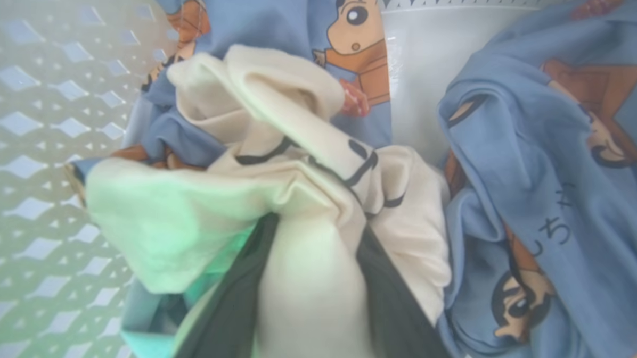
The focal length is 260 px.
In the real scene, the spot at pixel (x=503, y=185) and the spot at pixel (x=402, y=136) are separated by 7 cm, point to point.
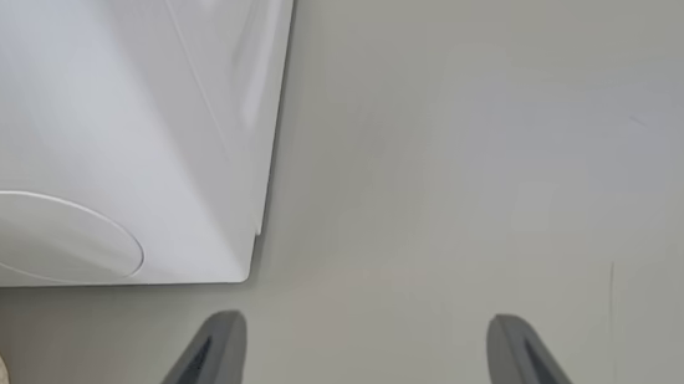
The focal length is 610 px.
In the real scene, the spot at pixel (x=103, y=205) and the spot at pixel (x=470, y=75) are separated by 30 cm, point to point.
